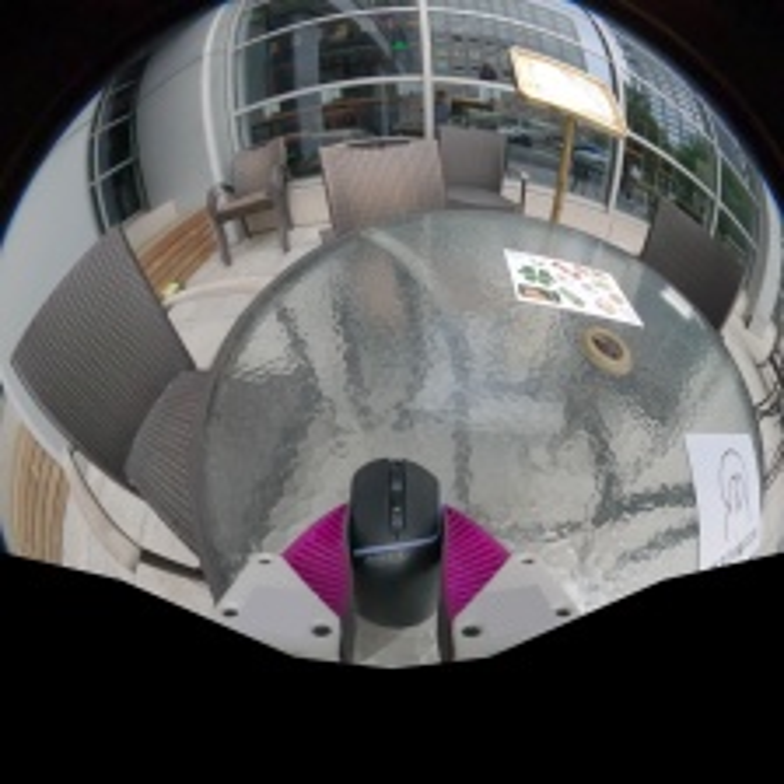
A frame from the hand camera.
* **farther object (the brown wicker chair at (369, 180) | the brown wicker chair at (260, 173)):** brown wicker chair at (260, 173)
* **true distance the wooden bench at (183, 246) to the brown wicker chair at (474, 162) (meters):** 2.51
